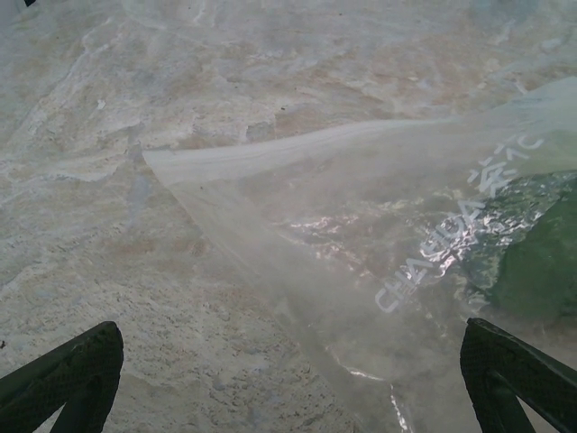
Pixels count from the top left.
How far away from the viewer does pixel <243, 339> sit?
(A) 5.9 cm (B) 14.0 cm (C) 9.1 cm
B
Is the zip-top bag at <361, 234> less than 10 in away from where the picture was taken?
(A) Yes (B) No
A
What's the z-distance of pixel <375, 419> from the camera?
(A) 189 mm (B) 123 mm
B
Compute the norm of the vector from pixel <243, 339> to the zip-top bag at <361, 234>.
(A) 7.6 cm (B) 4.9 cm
A
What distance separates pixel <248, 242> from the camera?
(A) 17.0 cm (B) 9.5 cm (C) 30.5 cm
A
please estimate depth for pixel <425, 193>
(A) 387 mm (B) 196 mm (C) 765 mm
B
